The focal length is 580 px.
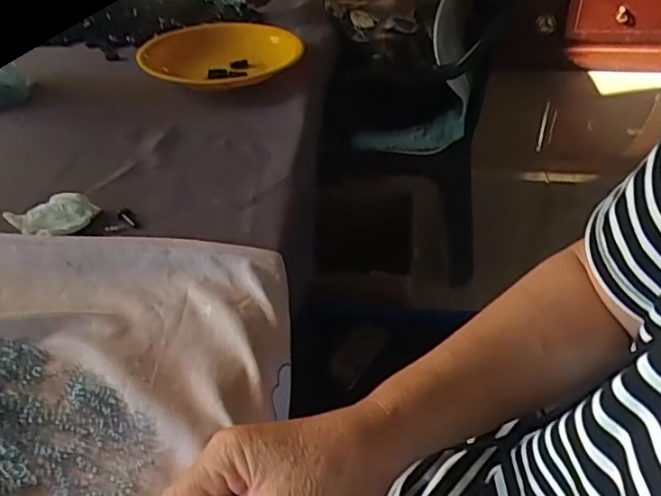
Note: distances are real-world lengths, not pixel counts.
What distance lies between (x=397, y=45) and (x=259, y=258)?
0.558 m

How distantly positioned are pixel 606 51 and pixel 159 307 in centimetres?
191.4

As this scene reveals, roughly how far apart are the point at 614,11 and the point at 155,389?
188.5 centimetres

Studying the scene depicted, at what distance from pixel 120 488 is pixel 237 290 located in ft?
0.626

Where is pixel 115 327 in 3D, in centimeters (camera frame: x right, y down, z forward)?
(-17.5, 6.5, 47.3)

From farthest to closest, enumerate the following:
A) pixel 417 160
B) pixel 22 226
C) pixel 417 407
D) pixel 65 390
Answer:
pixel 417 160 → pixel 22 226 → pixel 65 390 → pixel 417 407

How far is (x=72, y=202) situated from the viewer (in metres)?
0.576

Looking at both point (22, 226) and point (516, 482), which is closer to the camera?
point (516, 482)

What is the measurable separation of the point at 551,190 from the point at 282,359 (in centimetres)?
206.6

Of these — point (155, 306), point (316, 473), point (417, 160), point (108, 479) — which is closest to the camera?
point (316, 473)

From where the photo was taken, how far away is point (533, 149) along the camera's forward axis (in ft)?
7.236

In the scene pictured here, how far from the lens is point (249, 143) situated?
28.96 inches

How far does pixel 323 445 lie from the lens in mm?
283

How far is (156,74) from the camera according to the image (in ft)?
2.570

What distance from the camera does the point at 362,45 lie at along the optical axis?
3.141ft

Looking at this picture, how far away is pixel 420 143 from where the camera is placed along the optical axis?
1046mm

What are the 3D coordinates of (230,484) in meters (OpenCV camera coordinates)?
(-0.048, 0.114, 0.279)

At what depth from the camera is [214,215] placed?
58.9cm

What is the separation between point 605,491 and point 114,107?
69.5 centimetres

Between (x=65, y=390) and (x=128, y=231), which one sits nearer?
(x=65, y=390)

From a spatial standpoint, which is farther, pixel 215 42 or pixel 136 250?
pixel 215 42

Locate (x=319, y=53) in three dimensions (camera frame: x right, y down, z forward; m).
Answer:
(-0.017, -0.298, 0.887)

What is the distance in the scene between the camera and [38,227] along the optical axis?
22.00 inches
